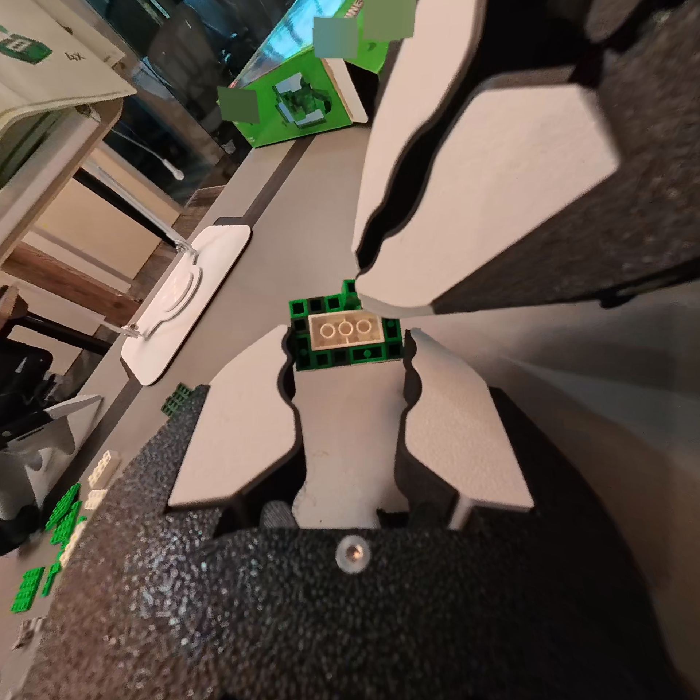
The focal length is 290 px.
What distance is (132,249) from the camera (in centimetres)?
309.8

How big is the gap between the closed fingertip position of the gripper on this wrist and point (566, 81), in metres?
0.112

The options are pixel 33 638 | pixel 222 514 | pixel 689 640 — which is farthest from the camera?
pixel 33 638

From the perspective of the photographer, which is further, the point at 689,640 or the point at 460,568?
the point at 689,640

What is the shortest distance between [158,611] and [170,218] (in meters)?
4.033

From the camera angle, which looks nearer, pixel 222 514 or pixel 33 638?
pixel 222 514

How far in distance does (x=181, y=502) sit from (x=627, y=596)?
82 millimetres

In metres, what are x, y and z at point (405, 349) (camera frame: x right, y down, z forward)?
(0.023, 0.000, 0.124)

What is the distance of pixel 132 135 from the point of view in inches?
111.82

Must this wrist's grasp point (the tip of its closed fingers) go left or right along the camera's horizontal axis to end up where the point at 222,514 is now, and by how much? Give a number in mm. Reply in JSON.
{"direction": "left", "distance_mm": 26}

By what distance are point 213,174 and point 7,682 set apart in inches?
150.74

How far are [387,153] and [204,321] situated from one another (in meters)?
0.304

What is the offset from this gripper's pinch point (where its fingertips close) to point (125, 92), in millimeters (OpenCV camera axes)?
(-215, -238, 137)

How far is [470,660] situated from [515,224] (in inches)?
2.49

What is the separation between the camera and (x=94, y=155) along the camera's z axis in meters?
2.671

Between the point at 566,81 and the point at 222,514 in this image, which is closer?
the point at 566,81

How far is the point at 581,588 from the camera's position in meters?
0.049

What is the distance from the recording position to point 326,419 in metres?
0.182

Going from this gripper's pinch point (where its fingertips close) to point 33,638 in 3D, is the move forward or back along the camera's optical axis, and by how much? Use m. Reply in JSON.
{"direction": "forward", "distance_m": 0.101}

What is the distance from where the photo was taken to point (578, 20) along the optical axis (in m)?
0.052

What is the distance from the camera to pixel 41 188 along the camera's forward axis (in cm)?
26.0

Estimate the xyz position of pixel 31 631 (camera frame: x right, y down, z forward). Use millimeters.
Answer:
(-268, 236, 247)

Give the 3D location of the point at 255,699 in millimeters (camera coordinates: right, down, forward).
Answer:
(-12, 43, 36)

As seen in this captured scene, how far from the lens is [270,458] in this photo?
70 millimetres

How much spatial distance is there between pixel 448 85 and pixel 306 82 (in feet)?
1.172

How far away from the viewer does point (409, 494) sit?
7.6cm

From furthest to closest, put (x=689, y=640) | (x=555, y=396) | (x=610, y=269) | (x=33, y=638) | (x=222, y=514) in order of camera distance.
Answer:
1. (x=33, y=638)
2. (x=555, y=396)
3. (x=689, y=640)
4. (x=222, y=514)
5. (x=610, y=269)
